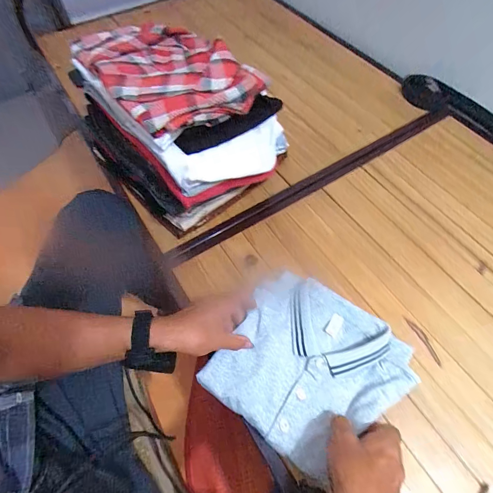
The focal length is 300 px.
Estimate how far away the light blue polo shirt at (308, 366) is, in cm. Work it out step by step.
Edge pixels: (257, 287), (392, 407)
Real span ≈ 26.2 cm
Span in the image = √((392 - 257)² + (407 - 287)²) = 181 px
Depth = focal length × real span / span in the image = 300 × 26.2 / 181 = 43.4 cm
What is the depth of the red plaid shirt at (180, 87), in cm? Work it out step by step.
Edge pixels: (70, 47), (266, 87)
Real span ≈ 30.4 cm
Span in the image = √((266 - 70)² + (87 - 47)²) = 200 px
Depth = focal length × real span / span in the image = 300 × 30.4 / 200 = 45.6 cm
